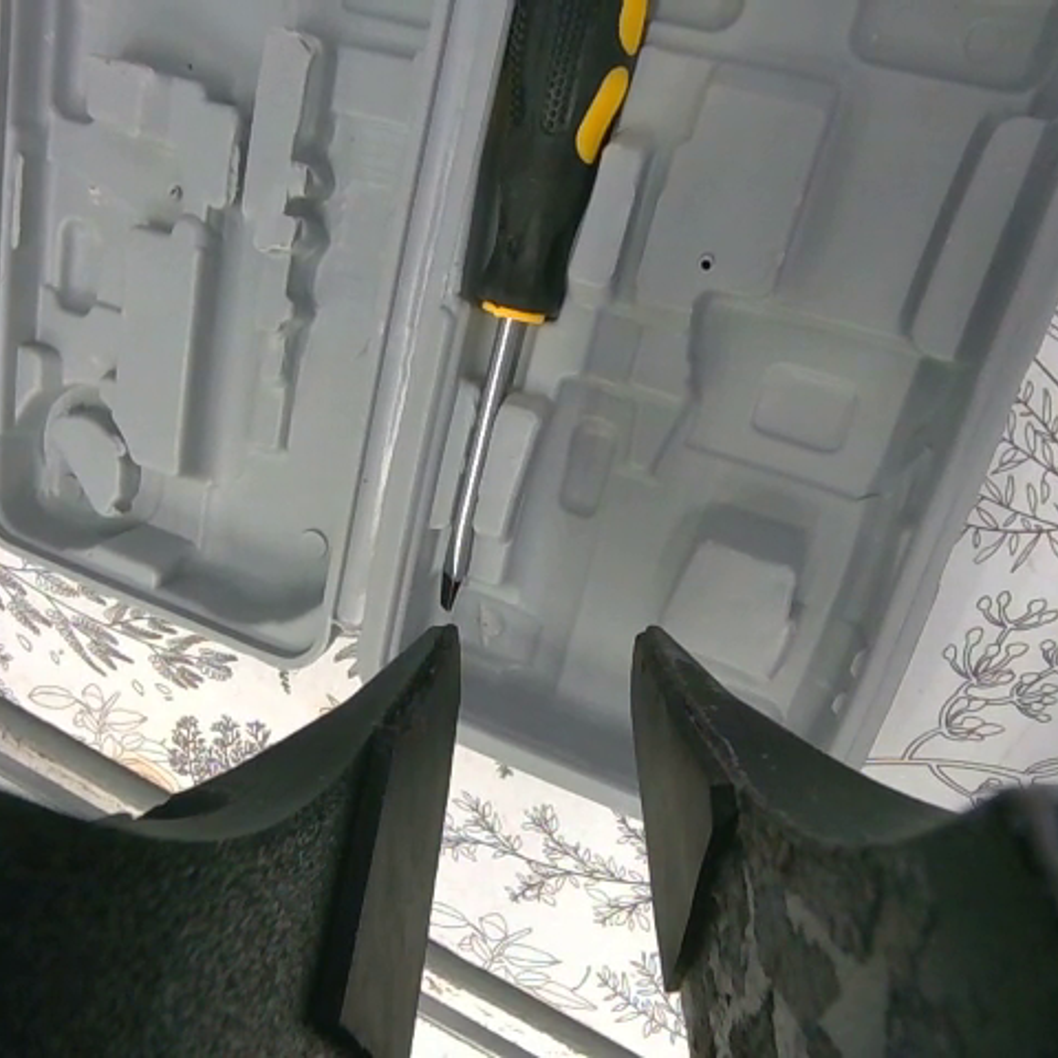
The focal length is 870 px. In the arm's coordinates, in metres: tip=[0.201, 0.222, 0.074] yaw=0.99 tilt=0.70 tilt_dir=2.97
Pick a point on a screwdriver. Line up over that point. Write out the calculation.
Screwdriver: pixel (571, 49)
Spot straight below the gripper: (632, 556)
Error right in the image ≈ -0.008 m
Error up in the image ≈ 0.106 m
Image right, in the arm's axes = (cos(yaw), sin(yaw)) = (cos(0.99), sin(0.99)) = (0.549, 0.836)
Image up, in the arm's axes = (-sin(yaw), cos(yaw)) = (-0.836, 0.549)
Move = error right * image right + error up * image up = -0.008 * (0.549, 0.836) + 0.106 * (-0.836, 0.549) = (-0.093, 0.052) m
Goal = tip + move = (0.201, 0.222) + (-0.093, 0.052) = (0.108, 0.274) m
Distance to move = sqrt((-0.093)^2 + 0.052^2) = 0.107 m
Already lined up (within 0.02 m)? 0.107 >= 0.02, so no
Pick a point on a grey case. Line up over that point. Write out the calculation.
Grey case: pixel (210, 199)
Spot straight below the gripper: (632, 556)
Error right in the image ≈ -0.104 m
Error up in the image ≈ 0.084 m
Image right, in the arm's axes = (cos(yaw), sin(yaw)) = (cos(0.99), sin(0.99)) = (0.549, 0.836)
Image up, in the arm's axes = (-sin(yaw), cos(yaw)) = (-0.836, 0.549)
Move = error right * image right + error up * image up = -0.104 * (0.549, 0.836) + 0.084 * (-0.836, 0.549) = (-0.127, -0.041) m
Goal = tip + move = (0.201, 0.222) + (-0.127, -0.041) = (0.074, 0.181) m
Distance to move = sqrt((-0.127)^2 + (-0.041)^2) = 0.133 m
Already lined up (within 0.02 m)? 0.133 >= 0.02, so no
